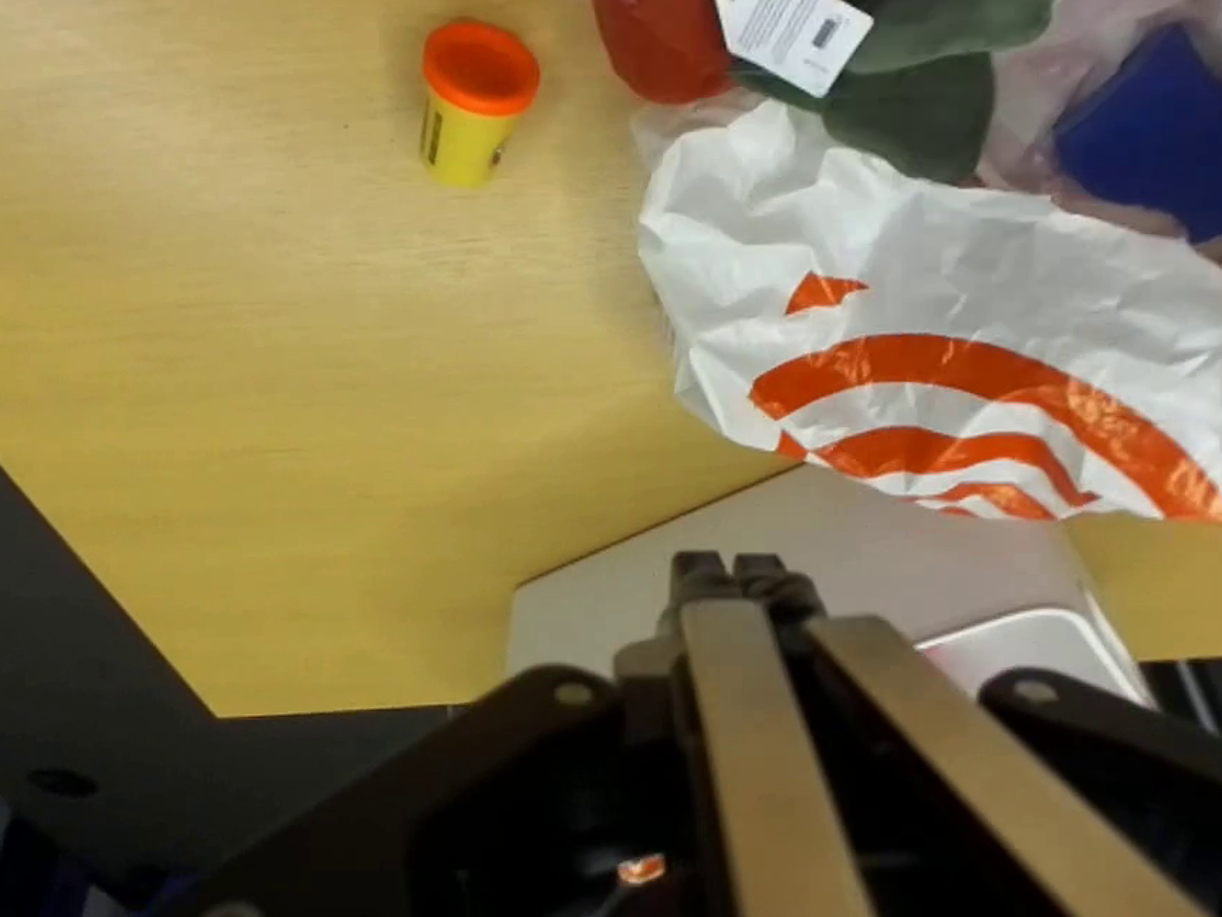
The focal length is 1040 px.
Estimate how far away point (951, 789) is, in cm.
9.6
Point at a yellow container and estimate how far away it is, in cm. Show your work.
Position in the image: (477, 58)
Endpoints: (477, 184), (482, 22)
Span in pixels = sqrt((482 - 477)**2 + (184 - 22)**2) = 162 px
Real span ~ 7.0 cm
Distance = focal length * real span / span in pixels = 1040 * 7.0 / 162 = 44.9 cm
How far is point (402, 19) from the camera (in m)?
0.47
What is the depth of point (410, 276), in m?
0.58
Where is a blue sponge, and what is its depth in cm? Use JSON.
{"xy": [1184, 144], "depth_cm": 47.8}
